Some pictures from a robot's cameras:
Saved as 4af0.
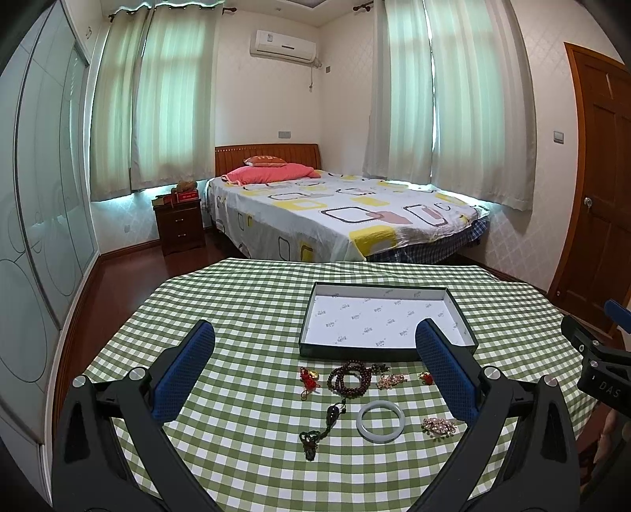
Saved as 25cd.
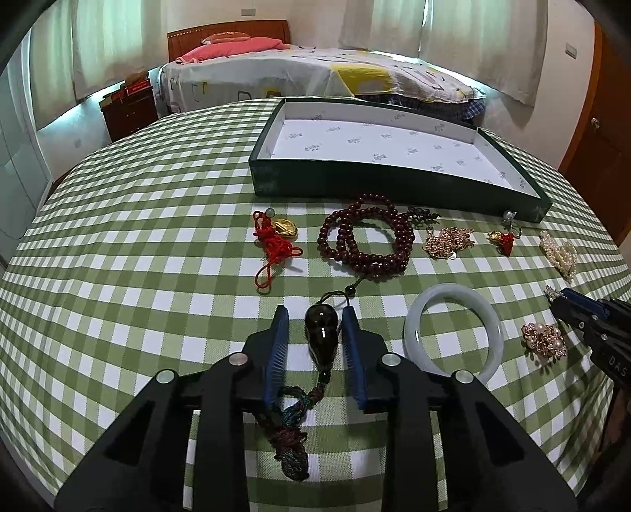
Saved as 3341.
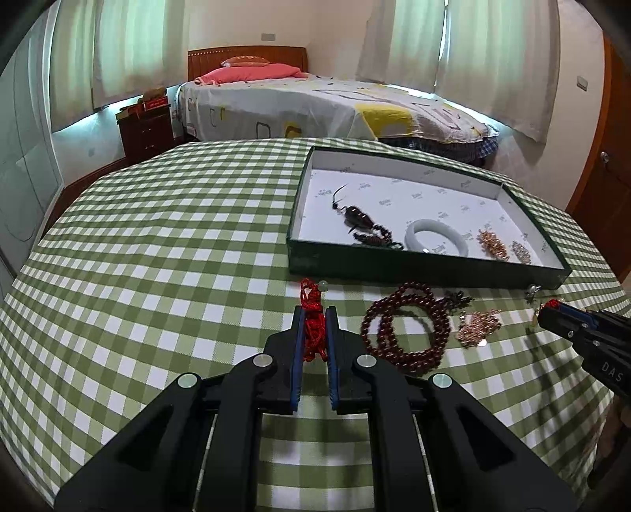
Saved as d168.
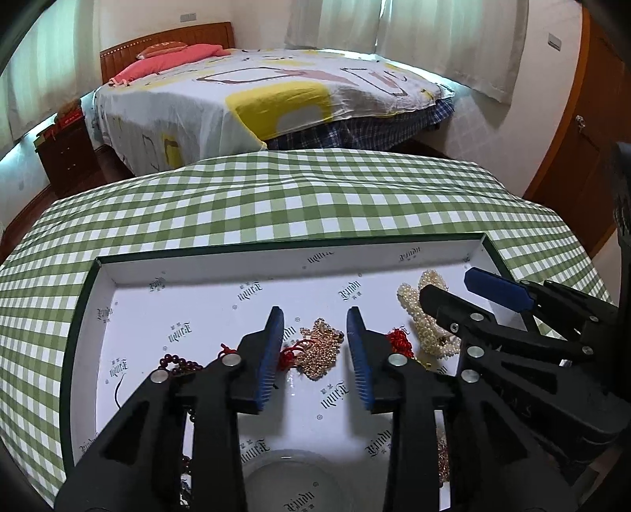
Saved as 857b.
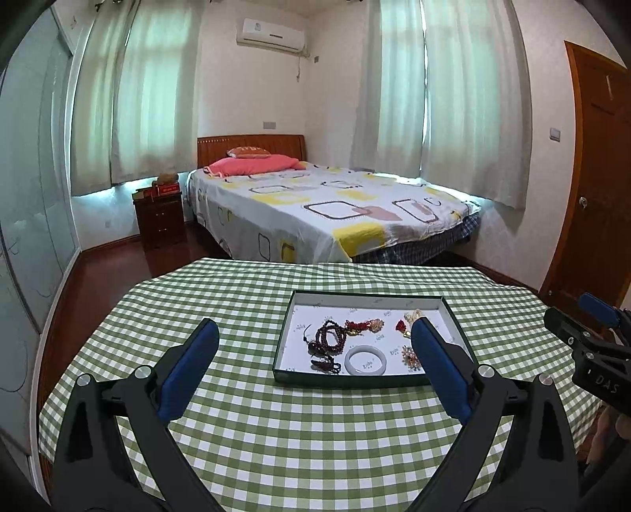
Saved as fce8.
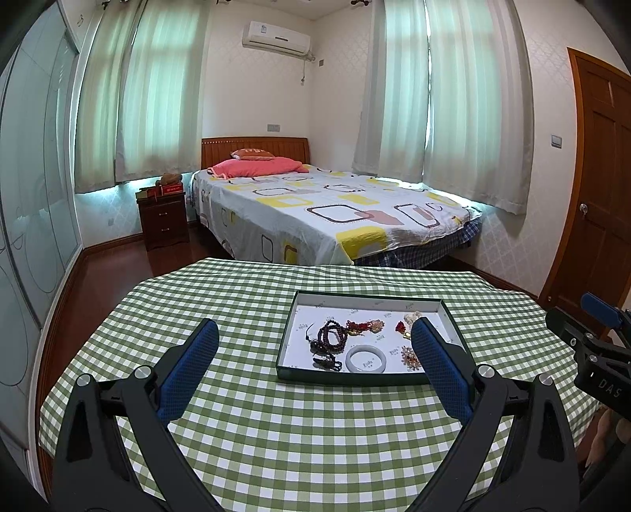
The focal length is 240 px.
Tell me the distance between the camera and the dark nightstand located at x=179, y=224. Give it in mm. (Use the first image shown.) 1965 mm
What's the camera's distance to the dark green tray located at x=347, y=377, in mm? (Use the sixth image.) 321 mm
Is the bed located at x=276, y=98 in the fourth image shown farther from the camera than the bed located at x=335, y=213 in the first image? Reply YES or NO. NO
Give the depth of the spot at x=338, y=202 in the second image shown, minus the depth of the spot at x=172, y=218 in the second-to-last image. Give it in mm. -1690 mm
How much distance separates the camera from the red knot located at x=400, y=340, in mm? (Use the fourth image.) 136 mm
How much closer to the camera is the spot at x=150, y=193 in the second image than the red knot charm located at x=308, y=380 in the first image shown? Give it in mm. 135 mm
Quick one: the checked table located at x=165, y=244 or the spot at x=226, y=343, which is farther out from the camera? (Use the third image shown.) The checked table located at x=165, y=244
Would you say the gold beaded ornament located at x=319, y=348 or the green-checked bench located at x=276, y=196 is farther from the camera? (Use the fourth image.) The green-checked bench
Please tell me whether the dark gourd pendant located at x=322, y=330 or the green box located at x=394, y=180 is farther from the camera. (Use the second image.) The green box
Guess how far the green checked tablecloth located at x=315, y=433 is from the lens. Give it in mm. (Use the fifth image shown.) 252 mm
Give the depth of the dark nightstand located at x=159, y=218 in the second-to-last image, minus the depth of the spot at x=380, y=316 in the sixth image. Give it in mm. 1312 mm
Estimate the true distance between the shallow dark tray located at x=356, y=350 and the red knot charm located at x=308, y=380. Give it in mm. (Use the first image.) 94 mm
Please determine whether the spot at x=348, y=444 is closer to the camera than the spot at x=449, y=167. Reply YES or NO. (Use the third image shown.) YES
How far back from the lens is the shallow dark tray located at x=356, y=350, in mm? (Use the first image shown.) 372 mm
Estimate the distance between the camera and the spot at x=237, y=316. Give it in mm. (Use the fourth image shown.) 154 mm
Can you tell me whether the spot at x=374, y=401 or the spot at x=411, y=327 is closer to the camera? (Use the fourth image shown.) The spot at x=374, y=401
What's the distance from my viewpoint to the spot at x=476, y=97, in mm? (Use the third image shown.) 1109 mm
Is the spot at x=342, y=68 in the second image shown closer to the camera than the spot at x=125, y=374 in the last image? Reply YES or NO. NO
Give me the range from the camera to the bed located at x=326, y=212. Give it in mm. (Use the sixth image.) 953 mm
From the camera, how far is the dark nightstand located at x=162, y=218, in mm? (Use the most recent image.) 1830 mm
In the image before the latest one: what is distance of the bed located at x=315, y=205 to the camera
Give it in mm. 998 mm
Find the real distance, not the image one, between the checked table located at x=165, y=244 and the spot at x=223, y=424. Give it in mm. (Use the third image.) 210 mm
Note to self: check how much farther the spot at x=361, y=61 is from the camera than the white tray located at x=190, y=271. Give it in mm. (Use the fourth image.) 791 mm
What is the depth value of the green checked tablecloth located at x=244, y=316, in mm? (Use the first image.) 501 mm
